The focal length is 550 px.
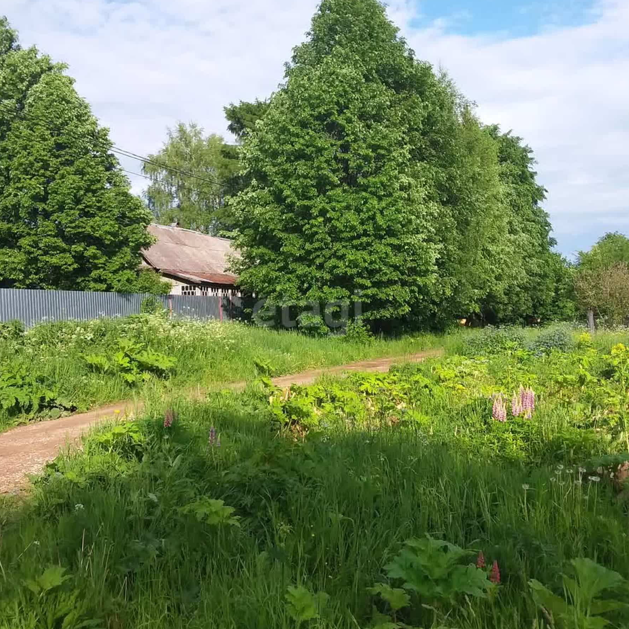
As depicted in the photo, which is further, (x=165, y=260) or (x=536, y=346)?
(x=165, y=260)

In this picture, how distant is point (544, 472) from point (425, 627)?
1926 millimetres

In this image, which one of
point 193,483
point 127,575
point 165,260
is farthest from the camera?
point 165,260

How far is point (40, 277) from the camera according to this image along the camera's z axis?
20490 millimetres

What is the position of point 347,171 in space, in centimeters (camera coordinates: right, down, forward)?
(114, -497, 1908)

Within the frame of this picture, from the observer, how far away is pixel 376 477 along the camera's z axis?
381cm

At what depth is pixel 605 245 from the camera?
170ft

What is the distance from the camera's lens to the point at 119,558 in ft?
9.53

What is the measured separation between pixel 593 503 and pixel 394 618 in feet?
5.55

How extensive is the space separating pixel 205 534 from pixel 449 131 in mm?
22200

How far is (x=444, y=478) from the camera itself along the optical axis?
369 cm

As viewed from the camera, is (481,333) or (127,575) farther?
(481,333)

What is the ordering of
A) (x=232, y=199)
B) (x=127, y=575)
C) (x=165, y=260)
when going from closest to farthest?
(x=127, y=575), (x=232, y=199), (x=165, y=260)

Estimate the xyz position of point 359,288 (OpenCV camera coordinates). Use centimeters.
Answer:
(150, -88, 1848)

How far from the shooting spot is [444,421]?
18.4 feet

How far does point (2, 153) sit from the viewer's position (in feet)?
71.5

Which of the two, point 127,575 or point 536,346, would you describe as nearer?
point 127,575

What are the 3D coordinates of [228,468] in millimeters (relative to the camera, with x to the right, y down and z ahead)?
(-659, 1177, 4183)

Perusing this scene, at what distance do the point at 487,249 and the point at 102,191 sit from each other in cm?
1721

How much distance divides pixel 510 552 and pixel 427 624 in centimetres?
66

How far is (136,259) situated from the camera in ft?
71.6

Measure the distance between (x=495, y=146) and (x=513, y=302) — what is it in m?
10.2

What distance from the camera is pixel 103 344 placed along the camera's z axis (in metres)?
10.6
